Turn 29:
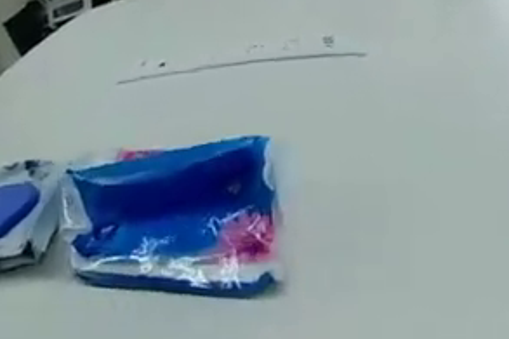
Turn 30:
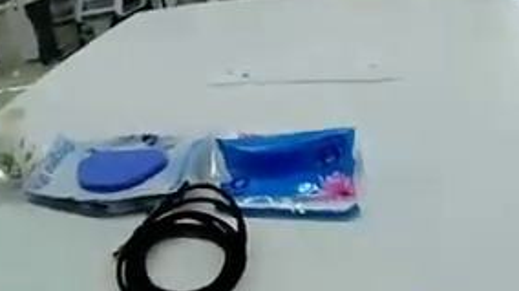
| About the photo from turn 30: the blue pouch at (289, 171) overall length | 5.0 inches |
